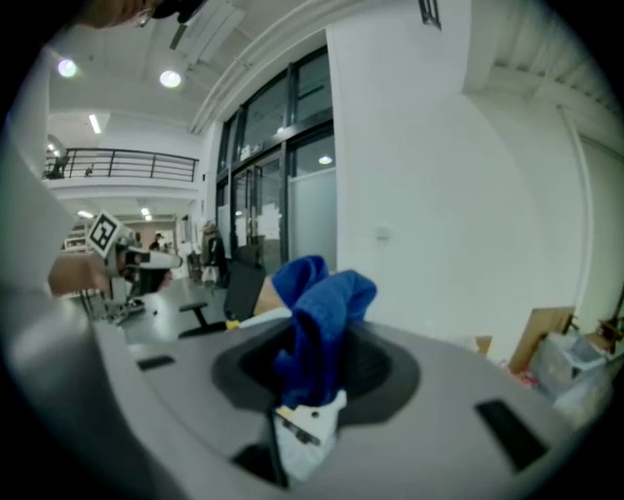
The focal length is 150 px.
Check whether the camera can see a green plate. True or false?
False.

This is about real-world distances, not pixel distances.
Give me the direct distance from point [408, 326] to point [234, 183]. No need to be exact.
3.7 metres.

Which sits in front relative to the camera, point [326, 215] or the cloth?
The cloth.

